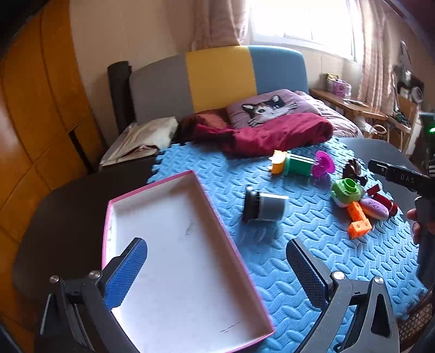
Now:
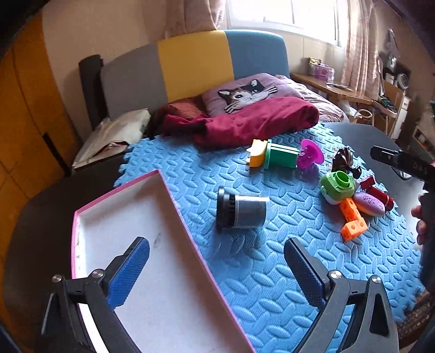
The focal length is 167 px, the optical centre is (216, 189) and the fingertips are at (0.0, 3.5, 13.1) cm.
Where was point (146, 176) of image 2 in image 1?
[181, 175]
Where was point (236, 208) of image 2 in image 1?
[260, 202]
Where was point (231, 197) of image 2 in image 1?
[257, 194]
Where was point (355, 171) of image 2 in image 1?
[362, 179]
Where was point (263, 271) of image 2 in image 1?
[280, 257]
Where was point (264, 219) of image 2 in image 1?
[282, 215]
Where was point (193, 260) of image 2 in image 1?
[222, 246]
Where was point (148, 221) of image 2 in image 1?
[181, 213]
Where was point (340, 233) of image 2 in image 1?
[347, 232]
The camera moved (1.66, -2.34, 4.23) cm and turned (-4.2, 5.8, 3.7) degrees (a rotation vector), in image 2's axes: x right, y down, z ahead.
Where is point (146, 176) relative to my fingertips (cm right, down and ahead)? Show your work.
Same point in image 1: (181, 175)
Lens distortion: too large to triangulate
Depth: about 26.2 cm
Right of the camera: about -11.6 cm
Down from the camera: about -2.1 cm
From the fingertips = (right, down, depth) - fingertips = (-11.6, -2.1, 26.2) - (0.0, 3.5, 13.1) = (-11.6, -5.6, 13.1) cm
Between the fingers? no
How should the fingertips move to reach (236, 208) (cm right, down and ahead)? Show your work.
Same point in image 1: (260, 202)
Lens distortion: small
Without the rotation = (260, 202) rotated by (4.2, -5.8, -3.7) degrees = (243, 187)
Shift in y = 187 - 208 = -21 px
Pixels from centre = 187 - 189 = -2 px
Depth = (focal length * move down - pixels from centre * move ahead) / shift = (167 * (-2.34) - (-2) * 4.23) / (-21) = (-390.78 - (-8.46)) / (-21) = -382.32 / (-21) = 18.2 cm
Right of the camera = (x - centre x) * depth / focal length = (236 - 216) * 18.2 / 167 = 2.2 cm
Down from the camera = (y - centre y) * depth / focal length = (208 - 189) * 18.2 / 167 = 2.1 cm
From the fingertips = (right, down, depth) - fingertips = (2.2, 2.1, 18.2) - (0.0, 3.5, 13.1) = (2.2, -1.4, 5.1) cm
Between the fingers? no
